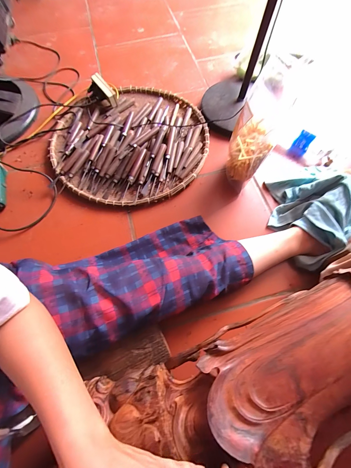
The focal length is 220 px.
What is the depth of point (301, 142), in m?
0.724
